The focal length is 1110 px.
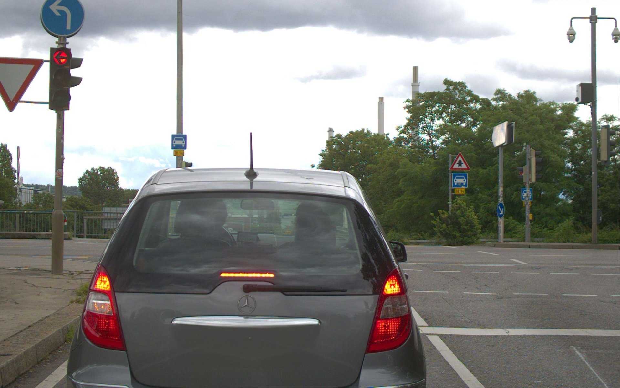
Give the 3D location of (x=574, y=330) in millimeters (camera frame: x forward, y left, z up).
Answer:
(11650, -2806, -1468)

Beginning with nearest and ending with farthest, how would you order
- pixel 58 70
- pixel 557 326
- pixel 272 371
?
pixel 272 371
pixel 557 326
pixel 58 70

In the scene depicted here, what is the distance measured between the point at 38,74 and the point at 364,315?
35.9 feet

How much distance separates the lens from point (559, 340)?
1099 cm

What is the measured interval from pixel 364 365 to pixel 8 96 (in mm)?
10716

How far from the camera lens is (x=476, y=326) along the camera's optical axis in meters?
12.0

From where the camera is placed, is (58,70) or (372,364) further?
(58,70)

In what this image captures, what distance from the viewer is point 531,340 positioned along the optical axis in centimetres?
1079

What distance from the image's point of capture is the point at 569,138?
54.8m

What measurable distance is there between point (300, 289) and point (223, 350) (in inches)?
17.8

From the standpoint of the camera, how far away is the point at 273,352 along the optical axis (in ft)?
16.6

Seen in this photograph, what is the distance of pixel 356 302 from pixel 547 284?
12973 mm

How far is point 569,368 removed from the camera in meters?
9.31

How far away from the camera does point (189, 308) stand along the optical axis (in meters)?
5.05

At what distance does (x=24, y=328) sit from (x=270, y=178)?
5.02m

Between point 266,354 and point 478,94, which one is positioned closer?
point 266,354

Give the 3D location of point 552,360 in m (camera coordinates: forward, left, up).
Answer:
(9.65, -2.13, -1.47)

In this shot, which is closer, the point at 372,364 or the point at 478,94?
the point at 372,364

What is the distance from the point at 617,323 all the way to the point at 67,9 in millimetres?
8396

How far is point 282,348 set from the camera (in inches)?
200

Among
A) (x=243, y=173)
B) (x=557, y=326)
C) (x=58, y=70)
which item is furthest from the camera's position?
(x=58, y=70)

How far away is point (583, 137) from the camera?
54.6 metres

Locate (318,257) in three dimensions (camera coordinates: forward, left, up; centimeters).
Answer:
(526, -5, -32)
